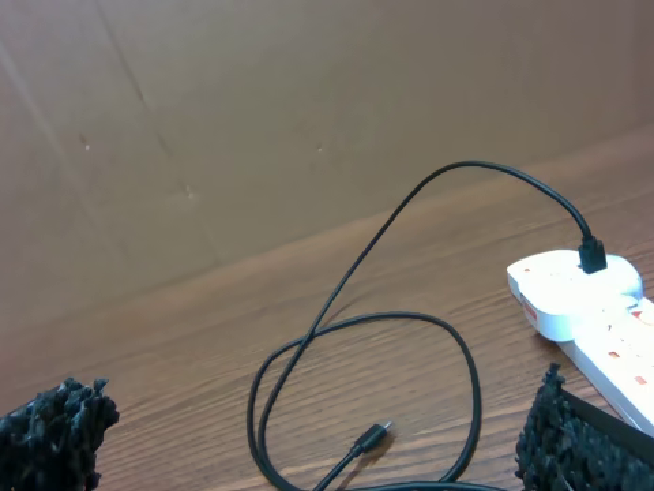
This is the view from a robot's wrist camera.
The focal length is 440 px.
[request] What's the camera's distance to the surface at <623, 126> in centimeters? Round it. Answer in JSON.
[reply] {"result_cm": 60}
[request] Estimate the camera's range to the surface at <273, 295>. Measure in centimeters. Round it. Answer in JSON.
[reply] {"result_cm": 53}
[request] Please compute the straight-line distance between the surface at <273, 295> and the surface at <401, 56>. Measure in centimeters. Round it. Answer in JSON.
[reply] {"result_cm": 33}
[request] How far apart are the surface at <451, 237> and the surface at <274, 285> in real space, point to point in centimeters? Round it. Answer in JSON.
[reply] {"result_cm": 22}
